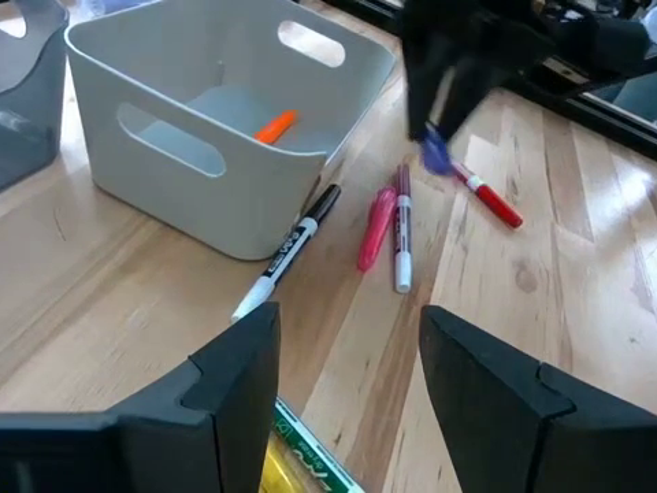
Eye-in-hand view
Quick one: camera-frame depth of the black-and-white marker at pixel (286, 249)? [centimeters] 27.3 cm
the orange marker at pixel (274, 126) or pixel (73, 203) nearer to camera Pixel (73, 203)
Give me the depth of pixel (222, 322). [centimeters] 23.7 cm
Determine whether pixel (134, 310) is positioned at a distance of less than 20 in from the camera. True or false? True
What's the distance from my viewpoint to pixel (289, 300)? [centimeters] 26.4 cm
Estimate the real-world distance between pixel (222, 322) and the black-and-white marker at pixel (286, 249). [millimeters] 62 mm
